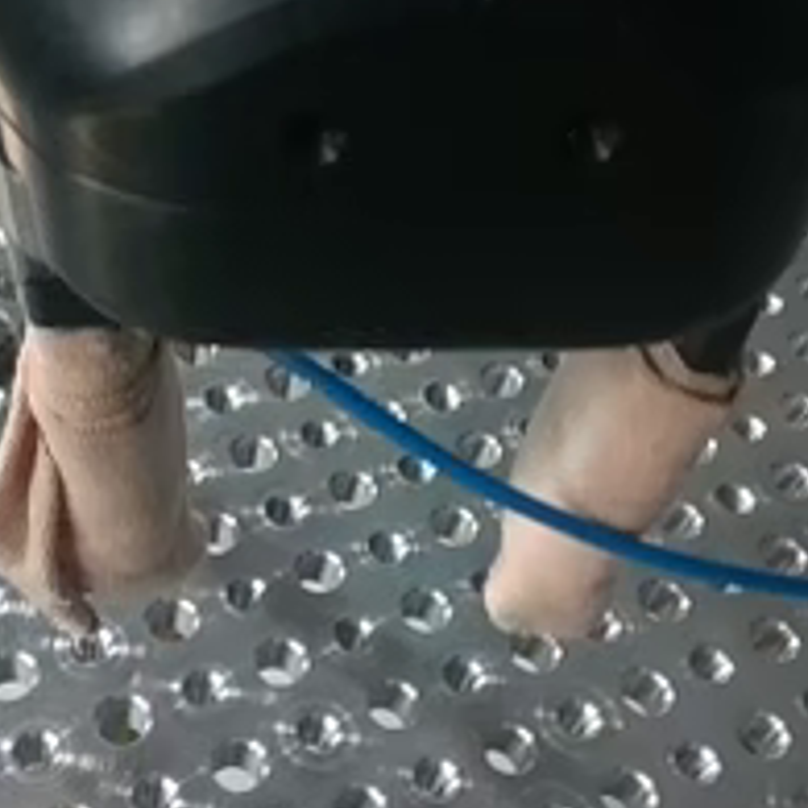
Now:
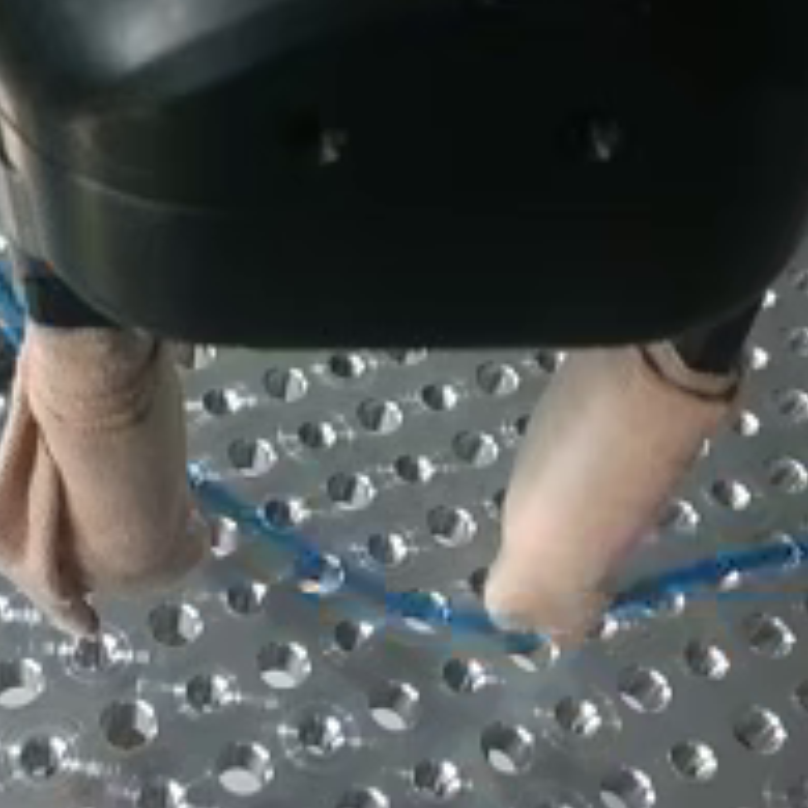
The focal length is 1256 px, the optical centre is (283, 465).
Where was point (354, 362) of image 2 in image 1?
[357, 361]
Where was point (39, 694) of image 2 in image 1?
[33, 688]
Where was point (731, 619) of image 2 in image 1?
[736, 623]
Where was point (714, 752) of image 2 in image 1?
[718, 755]
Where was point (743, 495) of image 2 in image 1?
[749, 499]
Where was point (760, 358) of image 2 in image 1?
[766, 363]
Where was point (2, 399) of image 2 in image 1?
[1, 394]
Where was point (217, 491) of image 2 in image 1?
[217, 487]
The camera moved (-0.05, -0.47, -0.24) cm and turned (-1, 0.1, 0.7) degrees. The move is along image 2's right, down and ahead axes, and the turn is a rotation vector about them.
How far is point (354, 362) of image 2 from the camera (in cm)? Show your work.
Match in image 1: (357, 361)
Lens distortion: small
Without the rotation = (357, 361) rotated by (1, -0.1, -0.7) degrees = (354, 338)
Shift in y = 338 - 362 = -24 px
Pixels from centre = 338 - 465 = -127 px
Depth = (focal length · move down - pixels from centre · move ahead) / shift = (1256 · (-0.47) - (-127) · (-0.24)) / (-24) = (-590.32 - 30.48) / (-24) = -620.8 / (-24) = 25.9 cm
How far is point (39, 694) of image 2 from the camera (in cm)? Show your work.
Match in image 1: (33, 688)
Lens distortion: small
Without the rotation = (33, 688) rotated by (1, -0.1, -0.7) degrees = (34, 669)
Shift in y = 669 - 694 = -25 px
Pixels from centre = 669 - 465 = 204 px
Depth = (focal length · move down - pixels from centre · move ahead) / shift = (1256 · (-0.47) - 204 · (-0.24)) / (-25) = (-590.32 - (-48.96)) / (-25) = -541.36 / (-25) = 21.7 cm
